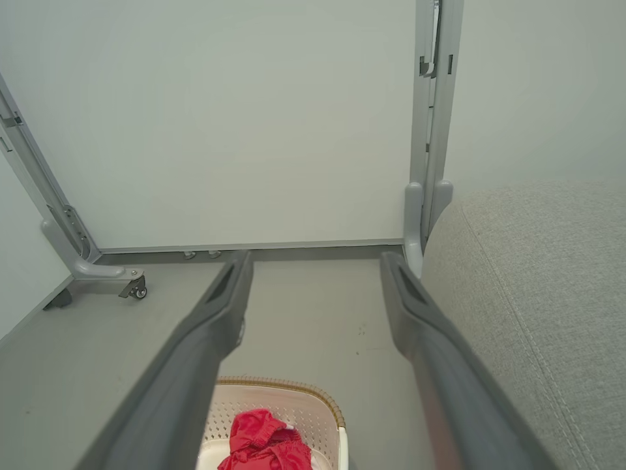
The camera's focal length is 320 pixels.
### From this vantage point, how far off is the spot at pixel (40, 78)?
70.7 centimetres

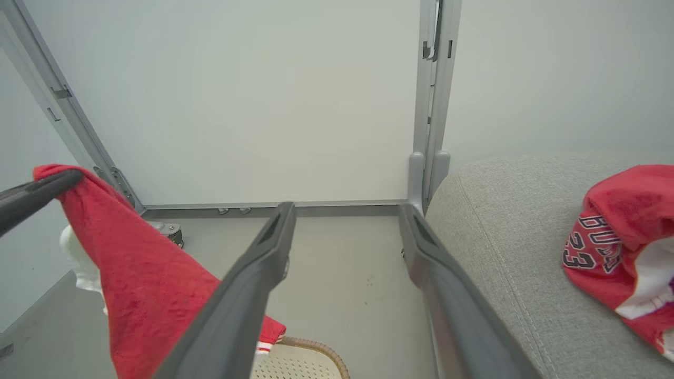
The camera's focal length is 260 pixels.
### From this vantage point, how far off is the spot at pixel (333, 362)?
37.1 centimetres

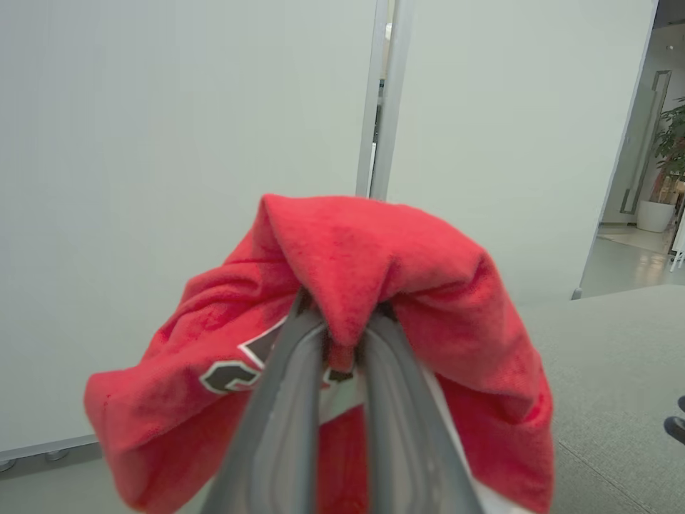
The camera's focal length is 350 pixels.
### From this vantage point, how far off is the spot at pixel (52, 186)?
49.3 centimetres

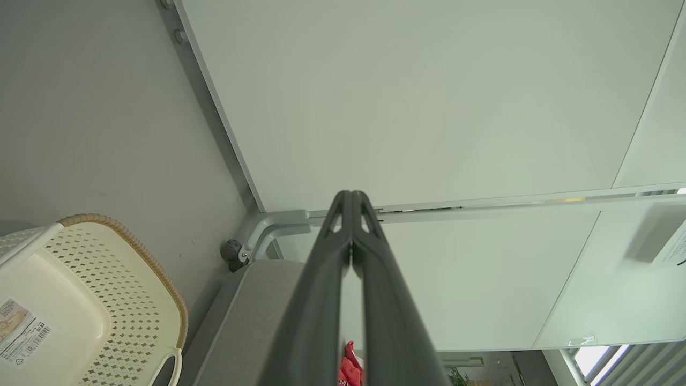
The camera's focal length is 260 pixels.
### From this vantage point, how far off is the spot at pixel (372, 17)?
58.6 centimetres

